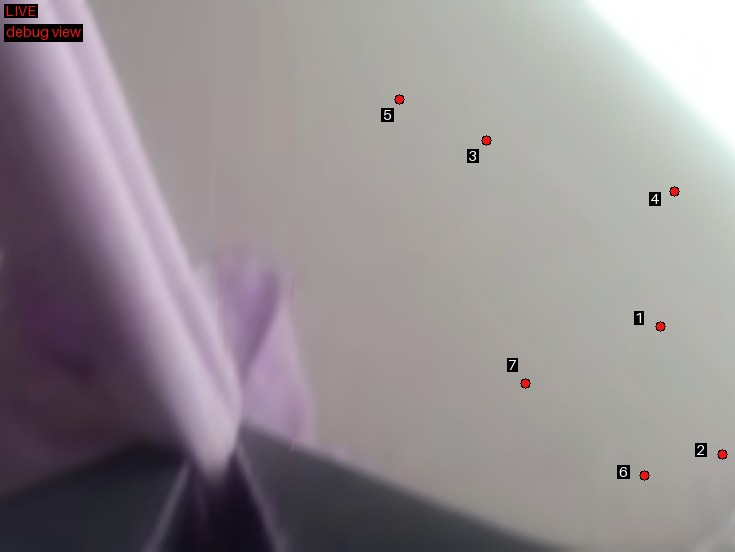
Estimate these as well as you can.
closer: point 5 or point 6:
point 6
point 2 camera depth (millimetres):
472
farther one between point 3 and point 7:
point 3
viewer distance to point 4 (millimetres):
574
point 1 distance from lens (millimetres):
511
